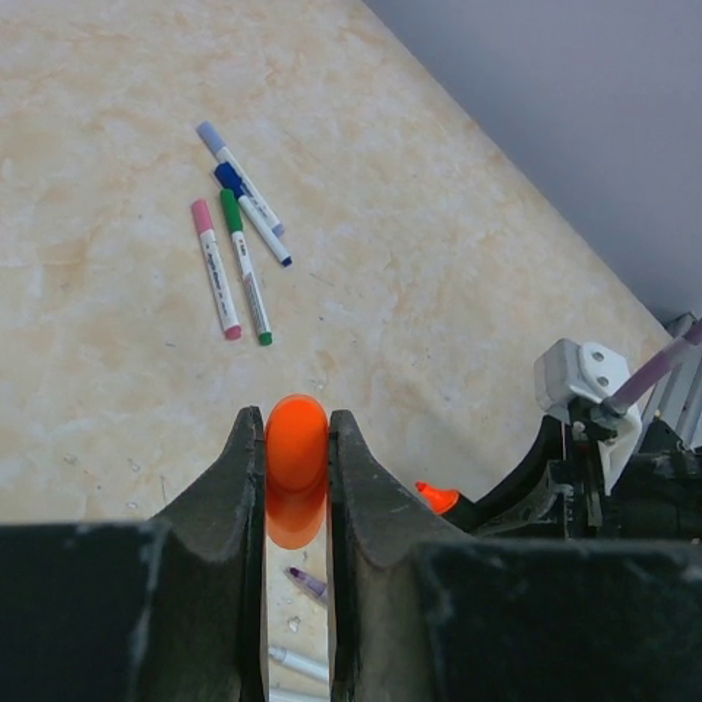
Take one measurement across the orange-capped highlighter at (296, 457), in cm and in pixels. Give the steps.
Physical size ≈ 3.7 cm
Endpoints: (296, 395), (296, 547)
Size in the image = 547 - 395 = 152 px
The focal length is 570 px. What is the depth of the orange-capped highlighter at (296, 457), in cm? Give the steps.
Depth = focal length * physical size / size in the image = 570 * 3.7 / 152 = 13.9 cm
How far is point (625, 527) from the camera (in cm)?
32.4
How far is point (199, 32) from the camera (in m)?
0.565
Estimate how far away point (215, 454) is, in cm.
39.4
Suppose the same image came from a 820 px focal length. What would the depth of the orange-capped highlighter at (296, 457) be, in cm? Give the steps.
Depth = focal length * physical size / size in the image = 820 * 3.7 / 152 = 20.0 cm
